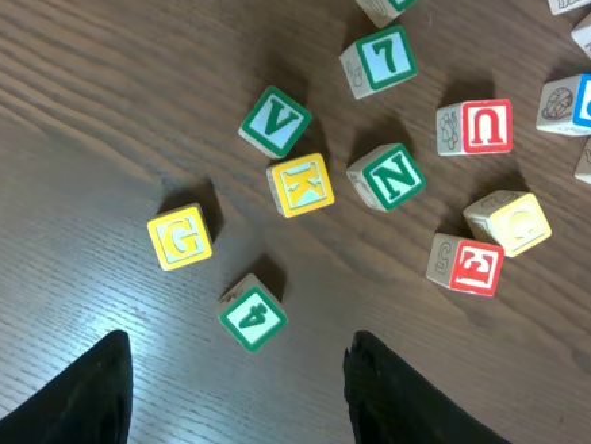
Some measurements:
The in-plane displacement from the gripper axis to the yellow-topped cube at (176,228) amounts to 3.3 cm left and 5.0 cm down.
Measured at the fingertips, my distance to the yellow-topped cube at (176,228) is 15.7 cm.
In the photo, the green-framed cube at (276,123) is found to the right of the gripper.
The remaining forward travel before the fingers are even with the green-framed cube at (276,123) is 17.0 cm.
